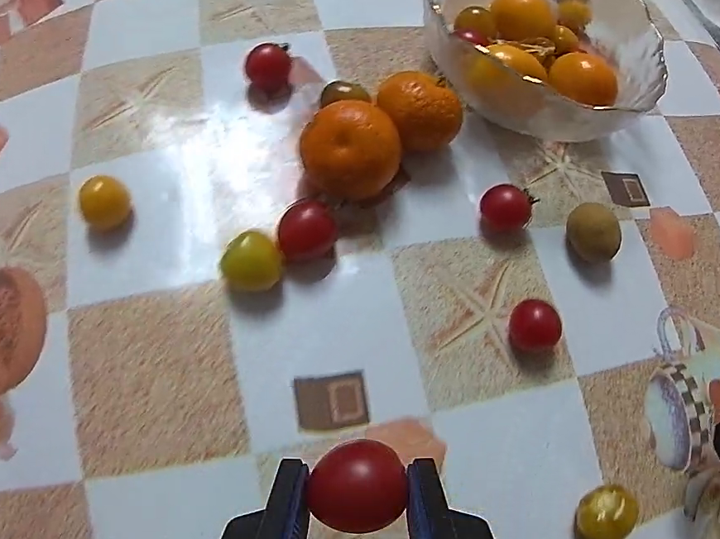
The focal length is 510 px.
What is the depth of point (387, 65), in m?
0.224
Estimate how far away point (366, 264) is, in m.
0.192
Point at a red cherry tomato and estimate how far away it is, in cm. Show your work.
Pixel: (360, 481)
Endpoints: (357, 440), (357, 532)
Span in pixels = 532 - 440 = 92 px
Physical span ≈ 2.1 cm
Depth = focal length * physical span / span in pixels = 510 * 2.1 / 92 = 11.6 cm
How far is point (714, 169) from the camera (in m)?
0.230
